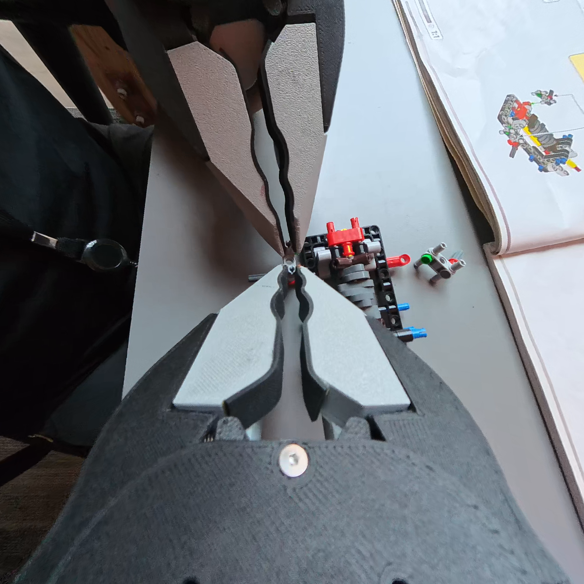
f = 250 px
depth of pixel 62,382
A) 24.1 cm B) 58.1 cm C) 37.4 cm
A) 24.1 cm
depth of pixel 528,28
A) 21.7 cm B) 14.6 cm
A) 21.7 cm
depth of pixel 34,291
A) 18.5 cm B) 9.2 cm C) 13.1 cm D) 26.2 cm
A) 18.5 cm
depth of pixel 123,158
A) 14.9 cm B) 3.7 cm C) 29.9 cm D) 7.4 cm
C) 29.9 cm
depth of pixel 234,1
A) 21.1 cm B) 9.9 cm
B) 9.9 cm
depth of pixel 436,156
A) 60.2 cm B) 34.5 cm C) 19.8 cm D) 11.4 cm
C) 19.8 cm
